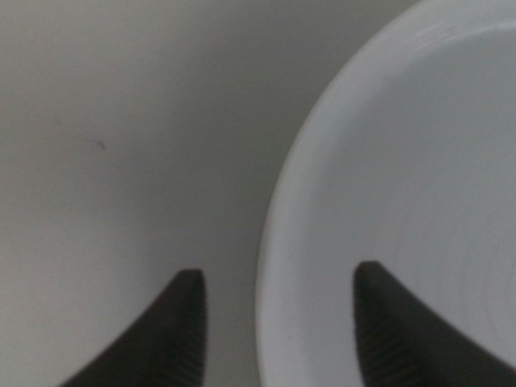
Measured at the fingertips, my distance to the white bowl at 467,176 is 8.5 centimeters.
